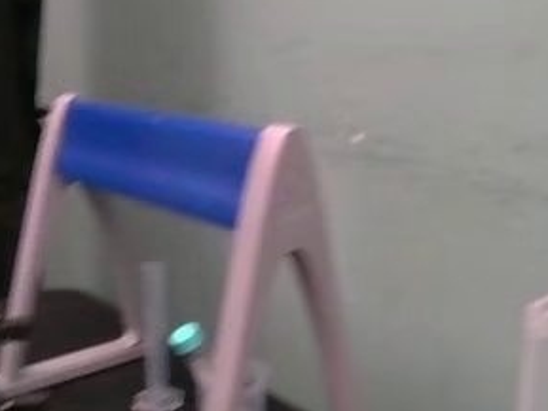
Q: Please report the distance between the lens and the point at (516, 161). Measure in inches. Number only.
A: 30.6
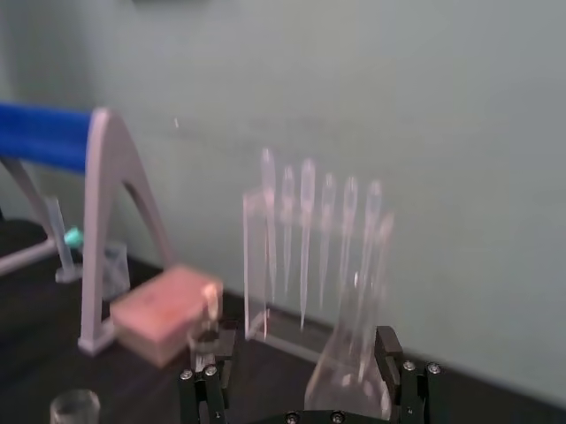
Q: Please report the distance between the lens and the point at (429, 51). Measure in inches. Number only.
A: 20.9
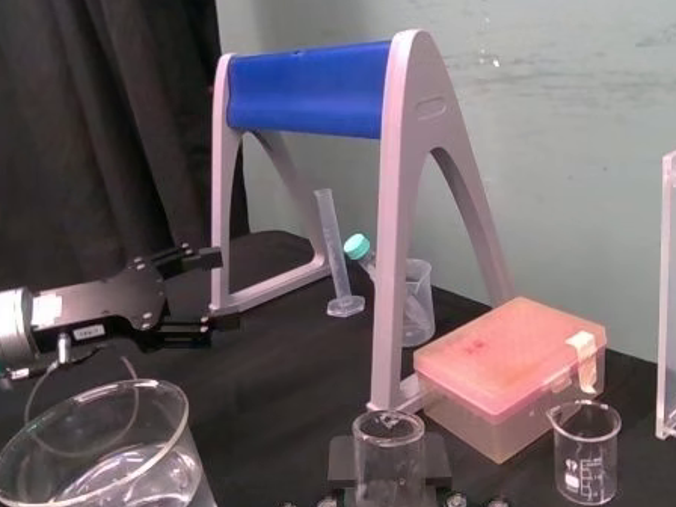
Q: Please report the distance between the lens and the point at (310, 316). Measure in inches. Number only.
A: 25.1
